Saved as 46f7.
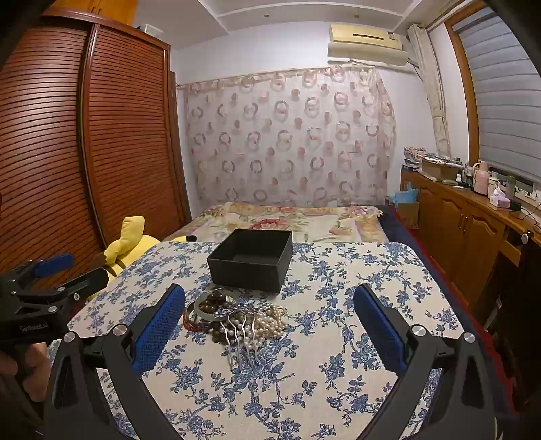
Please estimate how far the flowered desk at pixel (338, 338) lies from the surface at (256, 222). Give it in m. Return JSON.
{"value_m": 1.210}
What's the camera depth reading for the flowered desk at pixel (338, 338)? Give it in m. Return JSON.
{"value_m": 0.235}
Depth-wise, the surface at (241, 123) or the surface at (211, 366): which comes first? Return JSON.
{"value": "surface at (211, 366)"}
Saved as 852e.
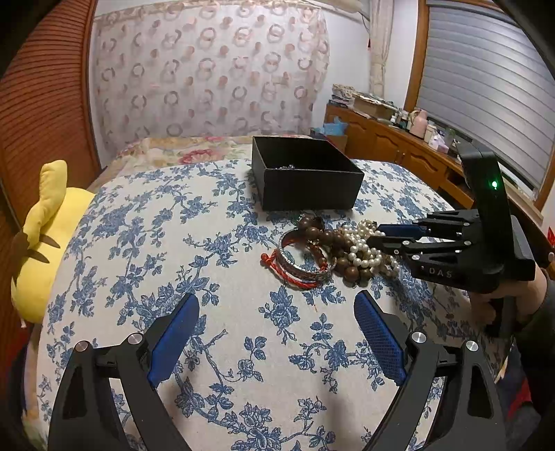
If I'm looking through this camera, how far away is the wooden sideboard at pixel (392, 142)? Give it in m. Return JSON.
{"value_m": 1.354}
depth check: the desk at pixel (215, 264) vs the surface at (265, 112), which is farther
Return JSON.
{"value": "surface at (265, 112)"}
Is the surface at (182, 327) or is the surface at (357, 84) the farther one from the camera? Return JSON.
{"value": "surface at (357, 84)"}
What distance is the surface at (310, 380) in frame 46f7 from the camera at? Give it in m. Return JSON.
{"value_m": 0.186}
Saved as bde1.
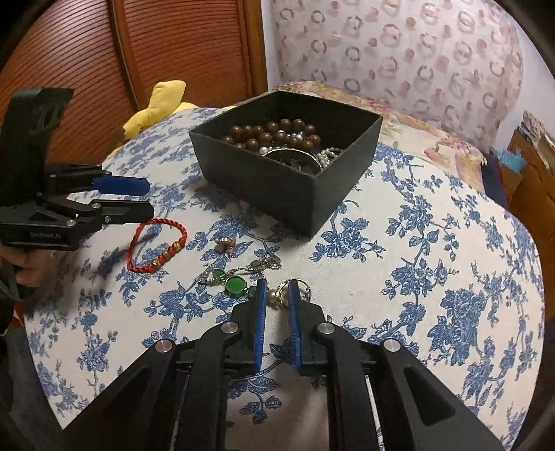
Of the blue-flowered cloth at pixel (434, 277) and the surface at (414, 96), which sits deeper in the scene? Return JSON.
{"value": "surface at (414, 96)"}
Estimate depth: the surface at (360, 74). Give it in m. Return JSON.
{"value_m": 1.379}
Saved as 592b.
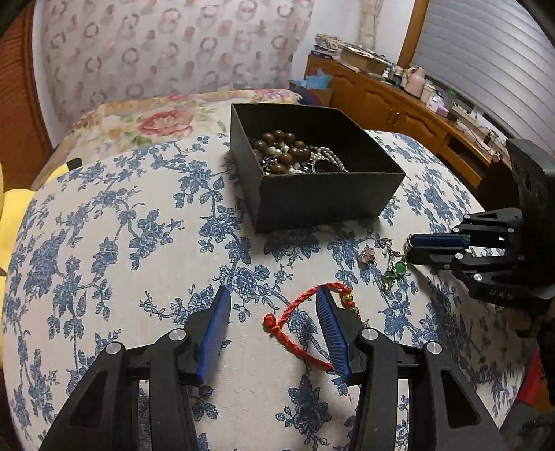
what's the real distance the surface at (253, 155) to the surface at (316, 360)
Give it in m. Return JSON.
{"value_m": 0.136}
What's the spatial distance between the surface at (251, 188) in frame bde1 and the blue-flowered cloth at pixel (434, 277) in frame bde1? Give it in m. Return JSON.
{"value_m": 0.153}
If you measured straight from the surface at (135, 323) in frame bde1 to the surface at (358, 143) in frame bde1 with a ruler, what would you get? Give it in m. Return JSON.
{"value_m": 0.205}
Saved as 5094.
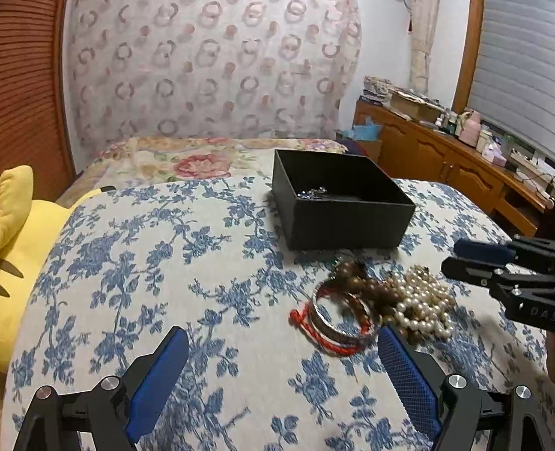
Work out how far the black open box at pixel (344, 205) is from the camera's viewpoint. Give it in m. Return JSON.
{"value_m": 0.227}
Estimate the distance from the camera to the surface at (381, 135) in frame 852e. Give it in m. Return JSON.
{"value_m": 1.438}
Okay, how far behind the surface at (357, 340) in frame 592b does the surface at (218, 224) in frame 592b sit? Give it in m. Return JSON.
{"value_m": 0.103}
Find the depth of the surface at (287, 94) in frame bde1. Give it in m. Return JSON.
{"value_m": 0.205}
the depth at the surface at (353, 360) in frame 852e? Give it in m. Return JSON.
{"value_m": 0.133}
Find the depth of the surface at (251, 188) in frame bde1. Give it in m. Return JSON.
{"value_m": 0.155}
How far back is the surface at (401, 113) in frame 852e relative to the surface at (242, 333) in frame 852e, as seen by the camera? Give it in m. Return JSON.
{"value_m": 1.322}
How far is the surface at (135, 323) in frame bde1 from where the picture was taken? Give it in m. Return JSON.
{"value_m": 0.120}
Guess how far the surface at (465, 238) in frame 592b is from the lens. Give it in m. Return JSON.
{"value_m": 0.148}
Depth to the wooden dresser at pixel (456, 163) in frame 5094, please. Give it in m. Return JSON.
{"value_m": 1.253}
